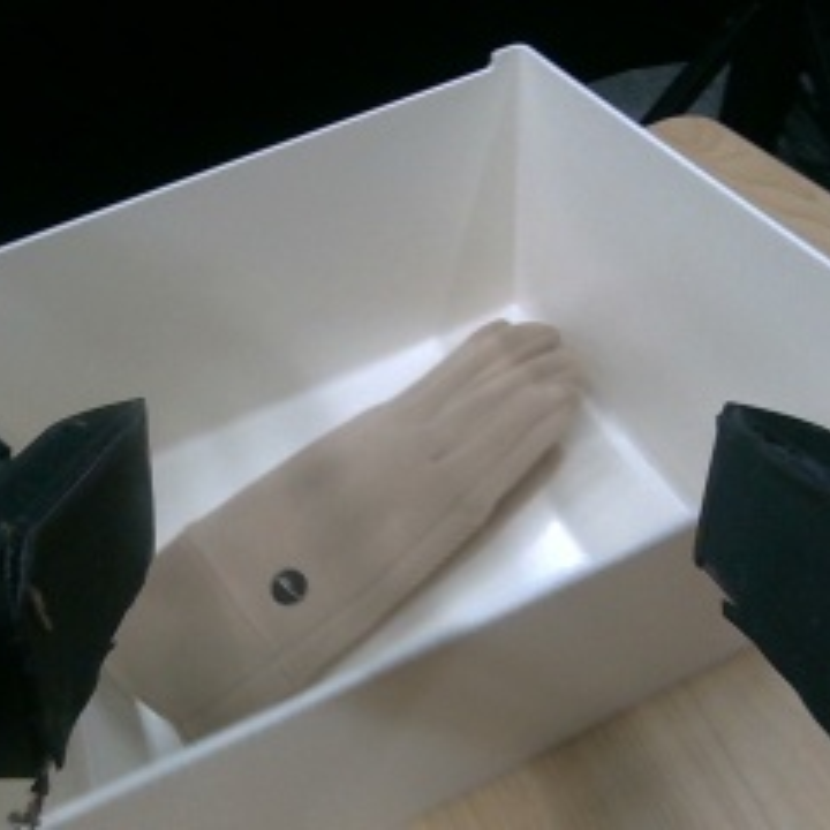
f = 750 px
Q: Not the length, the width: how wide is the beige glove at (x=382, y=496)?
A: 8.0 centimetres
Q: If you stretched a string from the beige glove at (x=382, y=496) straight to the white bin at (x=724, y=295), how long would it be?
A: 15.1 centimetres
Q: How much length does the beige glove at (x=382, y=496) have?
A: 23.4 centimetres
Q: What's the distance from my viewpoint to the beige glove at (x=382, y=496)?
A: 31.9 centimetres
